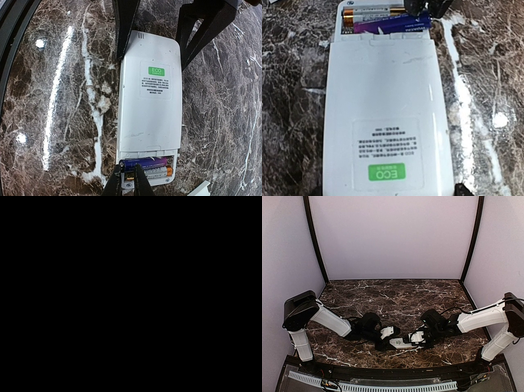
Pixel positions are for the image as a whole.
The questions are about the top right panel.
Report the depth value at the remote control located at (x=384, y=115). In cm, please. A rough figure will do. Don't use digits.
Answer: Ten centimetres
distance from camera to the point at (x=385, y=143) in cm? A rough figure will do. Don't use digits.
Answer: Nine centimetres
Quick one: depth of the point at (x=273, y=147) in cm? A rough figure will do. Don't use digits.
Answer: Eleven centimetres
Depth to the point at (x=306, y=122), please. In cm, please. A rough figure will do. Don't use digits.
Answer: Eleven centimetres
